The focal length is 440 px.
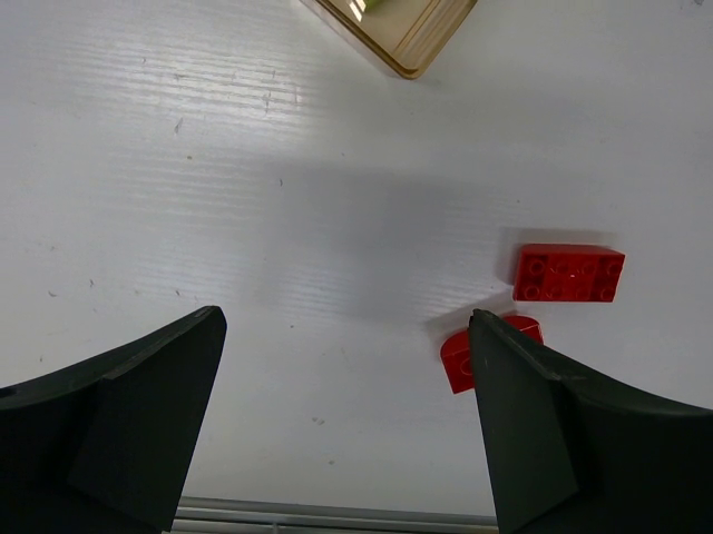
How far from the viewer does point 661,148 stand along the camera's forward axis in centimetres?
25.4

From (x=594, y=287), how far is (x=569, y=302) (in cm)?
2.6

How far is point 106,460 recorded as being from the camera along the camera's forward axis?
0.278ft

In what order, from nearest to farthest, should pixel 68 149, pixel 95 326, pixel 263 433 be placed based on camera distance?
pixel 68 149
pixel 95 326
pixel 263 433

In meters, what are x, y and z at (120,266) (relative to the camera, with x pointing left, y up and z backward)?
(0.142, 0.003, -0.261)

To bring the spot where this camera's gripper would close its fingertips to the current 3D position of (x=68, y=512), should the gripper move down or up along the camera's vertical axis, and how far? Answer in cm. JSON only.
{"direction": "down", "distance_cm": 2.7}

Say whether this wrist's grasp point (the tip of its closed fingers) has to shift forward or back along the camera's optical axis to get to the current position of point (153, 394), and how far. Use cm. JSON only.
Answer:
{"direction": "back", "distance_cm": 4.7}

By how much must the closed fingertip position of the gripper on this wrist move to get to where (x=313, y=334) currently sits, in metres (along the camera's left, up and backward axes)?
(0.022, -0.025, -0.136)

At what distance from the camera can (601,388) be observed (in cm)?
7.9

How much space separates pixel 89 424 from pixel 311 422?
24.5 cm

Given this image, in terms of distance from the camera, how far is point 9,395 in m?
0.076

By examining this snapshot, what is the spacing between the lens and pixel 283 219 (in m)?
0.257

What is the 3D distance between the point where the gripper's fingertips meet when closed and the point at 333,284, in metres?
0.124

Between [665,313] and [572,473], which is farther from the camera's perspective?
[665,313]

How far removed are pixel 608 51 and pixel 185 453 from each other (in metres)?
0.274

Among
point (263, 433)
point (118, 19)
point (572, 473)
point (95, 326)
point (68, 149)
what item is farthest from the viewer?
point (263, 433)

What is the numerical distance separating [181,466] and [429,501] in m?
0.284

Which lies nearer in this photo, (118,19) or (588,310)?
(118,19)

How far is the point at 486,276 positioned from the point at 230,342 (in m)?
0.170

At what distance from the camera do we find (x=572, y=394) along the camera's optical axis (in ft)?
0.249

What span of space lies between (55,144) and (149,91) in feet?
0.199

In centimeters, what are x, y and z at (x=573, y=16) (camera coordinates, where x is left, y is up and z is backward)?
(-11.3, 13.4, -22.6)

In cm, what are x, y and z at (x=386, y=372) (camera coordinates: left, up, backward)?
(-2.0, -6.9, -29.9)

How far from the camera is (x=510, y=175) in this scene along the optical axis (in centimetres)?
25.5

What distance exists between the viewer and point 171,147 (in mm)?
239

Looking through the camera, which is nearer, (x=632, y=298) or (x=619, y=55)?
(x=619, y=55)

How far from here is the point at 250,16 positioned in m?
0.218
